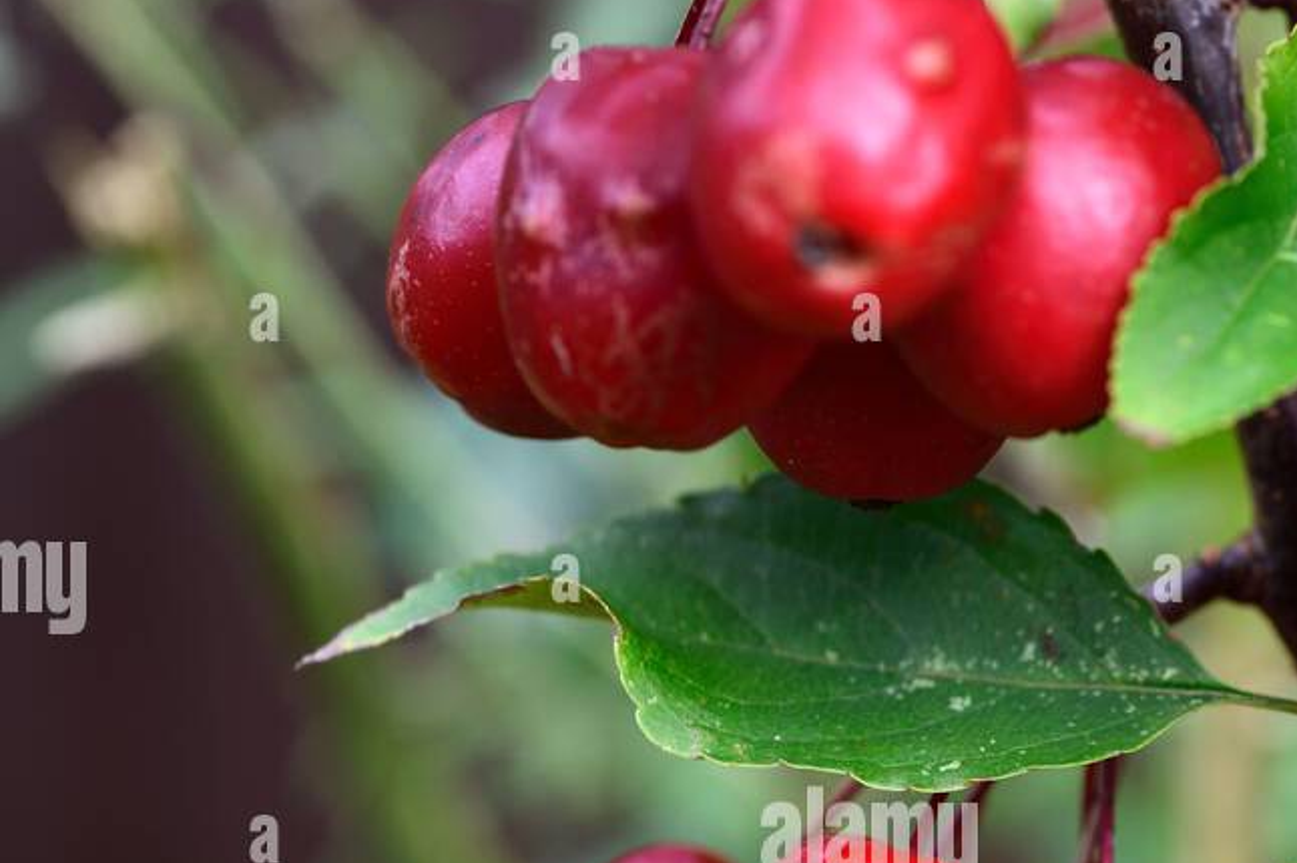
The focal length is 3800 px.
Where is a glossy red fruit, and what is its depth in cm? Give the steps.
Position in the image: (623, 263)
Opposite edges: (581, 57), (671, 448)
Apparent size = √((671 − 581)² + (448 − 57)²) = 401 px
True size ≈ 2.2 cm
Depth = focal length × true size / apparent size = 3800 × 2.2 / 401 = 20.8 cm
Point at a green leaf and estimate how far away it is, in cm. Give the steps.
Position in the image: (850, 635)
Opposite edges: (338, 635), (1225, 685)
Apparent size = √((1225 − 338)² + (685 − 635)²) = 888 px
True size ≈ 5.8 cm
Depth = focal length × true size / apparent size = 3800 × 5.8 / 888 = 24.8 cm
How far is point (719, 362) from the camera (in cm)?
20.8
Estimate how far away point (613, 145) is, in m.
0.205
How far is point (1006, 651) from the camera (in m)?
0.250
